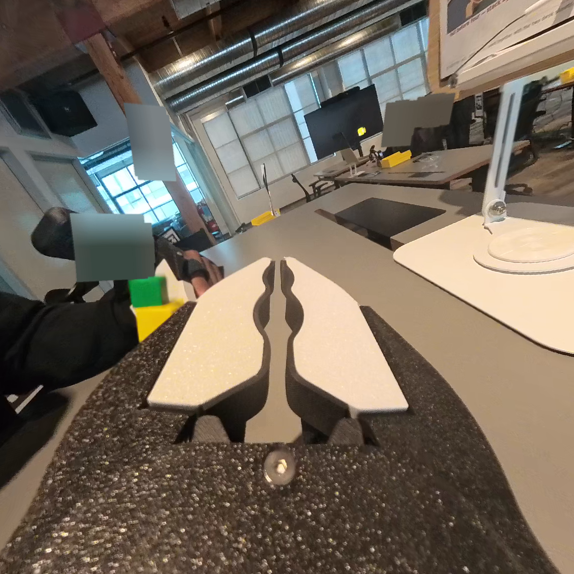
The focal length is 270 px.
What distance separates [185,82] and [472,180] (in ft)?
13.856

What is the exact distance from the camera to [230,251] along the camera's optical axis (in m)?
0.725

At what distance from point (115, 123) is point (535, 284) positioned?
4.993 m

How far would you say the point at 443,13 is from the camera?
0.287 m

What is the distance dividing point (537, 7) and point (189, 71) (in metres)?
5.015

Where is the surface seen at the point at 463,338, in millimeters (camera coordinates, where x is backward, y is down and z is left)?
(-205, 37, -128)

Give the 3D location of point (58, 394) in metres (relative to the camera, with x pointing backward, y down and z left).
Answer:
(-0.394, 0.158, 0.341)

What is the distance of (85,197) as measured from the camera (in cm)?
357.2

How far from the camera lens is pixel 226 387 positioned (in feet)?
0.218

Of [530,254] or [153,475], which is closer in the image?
[153,475]

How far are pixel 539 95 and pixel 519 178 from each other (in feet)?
3.652

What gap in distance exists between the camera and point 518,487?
12.8 cm

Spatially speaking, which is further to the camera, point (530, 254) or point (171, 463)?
point (530, 254)

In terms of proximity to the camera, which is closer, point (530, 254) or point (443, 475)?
point (443, 475)

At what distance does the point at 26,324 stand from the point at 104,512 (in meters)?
0.487

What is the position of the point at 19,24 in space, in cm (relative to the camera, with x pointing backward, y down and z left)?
(-217.9, -229.4, 234.2)

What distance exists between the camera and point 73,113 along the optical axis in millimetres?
3434

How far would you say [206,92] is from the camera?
4.539 meters

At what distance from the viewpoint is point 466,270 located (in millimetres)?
265

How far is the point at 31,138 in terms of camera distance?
115.10 inches

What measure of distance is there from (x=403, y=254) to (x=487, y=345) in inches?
6.55
